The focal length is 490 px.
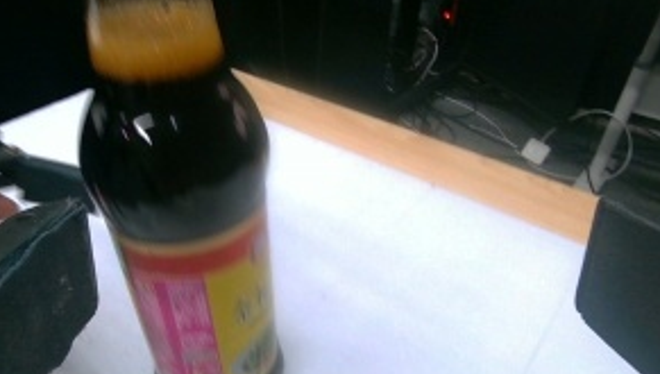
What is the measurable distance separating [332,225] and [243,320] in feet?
0.60

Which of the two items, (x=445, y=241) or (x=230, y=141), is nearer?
(x=230, y=141)

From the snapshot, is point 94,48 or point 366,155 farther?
point 366,155

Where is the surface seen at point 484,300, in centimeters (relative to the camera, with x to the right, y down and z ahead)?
(9.8, 7.3, 32.1)

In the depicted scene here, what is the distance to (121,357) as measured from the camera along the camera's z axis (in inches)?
10.79

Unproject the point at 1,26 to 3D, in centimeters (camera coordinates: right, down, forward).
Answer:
(-61.2, -30.0, 87.6)

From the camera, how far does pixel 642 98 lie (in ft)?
4.80

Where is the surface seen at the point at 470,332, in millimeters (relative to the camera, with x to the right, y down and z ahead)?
(84, 87, 300)

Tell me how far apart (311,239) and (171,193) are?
0.712ft

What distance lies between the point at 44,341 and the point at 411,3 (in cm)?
185.8

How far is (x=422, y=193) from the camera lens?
411 mm

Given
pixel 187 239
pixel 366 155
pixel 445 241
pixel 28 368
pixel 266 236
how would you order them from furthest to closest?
pixel 366 155 > pixel 445 241 > pixel 266 236 > pixel 187 239 > pixel 28 368

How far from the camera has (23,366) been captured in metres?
0.06

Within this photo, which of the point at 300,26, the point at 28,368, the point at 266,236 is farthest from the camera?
the point at 300,26

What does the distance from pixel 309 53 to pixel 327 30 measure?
8.5 cm

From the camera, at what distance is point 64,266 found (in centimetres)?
7.4

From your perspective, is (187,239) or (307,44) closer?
(187,239)

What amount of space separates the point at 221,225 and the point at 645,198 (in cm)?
167.7

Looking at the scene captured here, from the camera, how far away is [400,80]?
1872 mm

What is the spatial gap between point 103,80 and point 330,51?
141.7 centimetres

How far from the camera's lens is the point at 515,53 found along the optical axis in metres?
1.76

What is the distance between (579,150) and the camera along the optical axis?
5.422 feet

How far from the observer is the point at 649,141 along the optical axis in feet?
5.84
